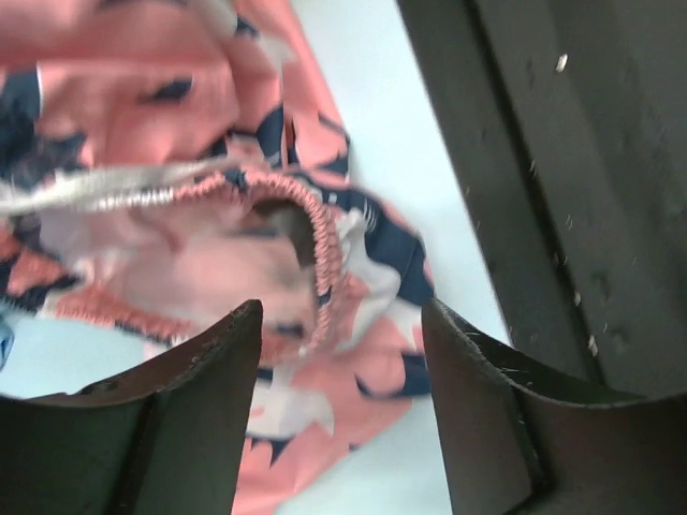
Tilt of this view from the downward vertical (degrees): 22
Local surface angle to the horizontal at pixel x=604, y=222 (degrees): 0
